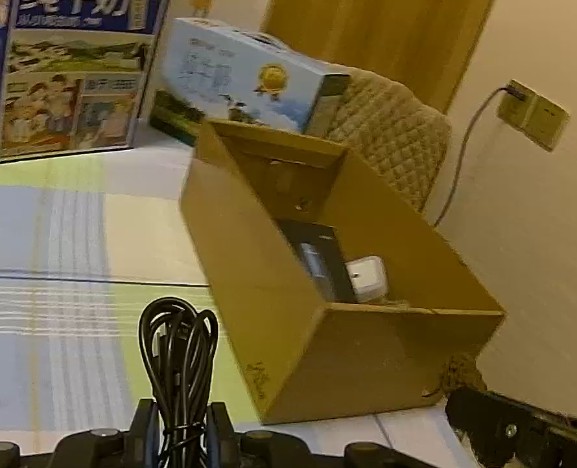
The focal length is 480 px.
I'm wondering how far the spot at pixel (518,97) is from the spot at pixel (268,407). In inches, please.
Answer: 33.8 inches
Tell me the distance from the viewpoint to the spot at pixel (549,61). In inches, please.
Answer: 33.3 inches
Estimate the camera's range to the spot at pixel (35,446). In inches, please.
Answer: 10.6 inches
How much distance separates the camera from the spot at pixel (282,188)? In inches, please.
Answer: 25.3 inches
Which sits further from the lens, the spot at pixel (325,445) or the spot at pixel (428,107)?
Answer: the spot at pixel (428,107)
The spot at pixel (549,61) to the spot at pixel (282,188), how far? In inches, please.
Answer: 26.0 inches
which one is more distant the spot at pixel (518,97) or the spot at pixel (268,407)
Answer: the spot at pixel (518,97)
